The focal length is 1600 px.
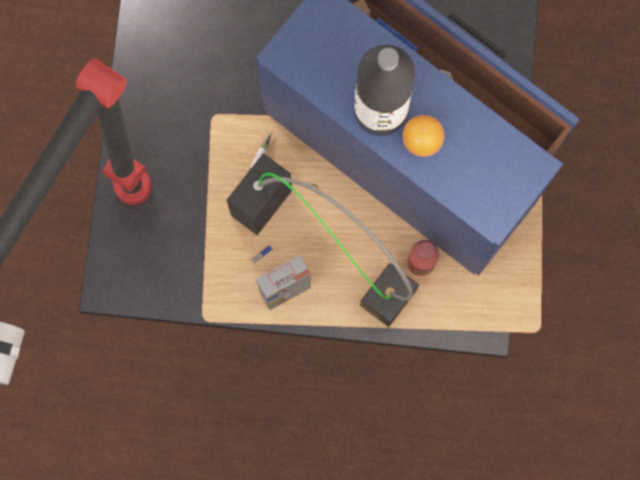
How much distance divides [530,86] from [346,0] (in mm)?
342

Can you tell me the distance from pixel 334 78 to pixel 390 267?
0.400 m

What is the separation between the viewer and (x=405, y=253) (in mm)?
2969

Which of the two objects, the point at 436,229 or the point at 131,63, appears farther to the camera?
the point at 131,63

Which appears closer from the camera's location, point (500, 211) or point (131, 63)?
point (500, 211)

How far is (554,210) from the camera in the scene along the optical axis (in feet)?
12.569

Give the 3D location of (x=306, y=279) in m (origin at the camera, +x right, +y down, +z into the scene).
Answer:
(-0.024, 0.070, 2.821)

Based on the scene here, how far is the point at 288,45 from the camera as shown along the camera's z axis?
268.3 cm

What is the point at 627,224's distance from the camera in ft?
12.549

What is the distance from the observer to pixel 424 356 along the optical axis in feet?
12.373

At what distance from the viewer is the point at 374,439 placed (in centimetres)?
373.8

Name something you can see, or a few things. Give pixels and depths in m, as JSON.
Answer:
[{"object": "box", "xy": [284, 282], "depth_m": 2.779}]

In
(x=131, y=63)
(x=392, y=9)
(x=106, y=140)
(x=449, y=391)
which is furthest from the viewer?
(x=449, y=391)

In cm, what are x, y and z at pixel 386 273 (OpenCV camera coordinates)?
(12.0, 6.0, 288.9)

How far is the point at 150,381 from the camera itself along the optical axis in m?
3.762

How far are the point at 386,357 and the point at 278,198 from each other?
96.7cm

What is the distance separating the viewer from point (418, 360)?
377.0 centimetres

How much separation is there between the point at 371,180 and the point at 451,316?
300 mm
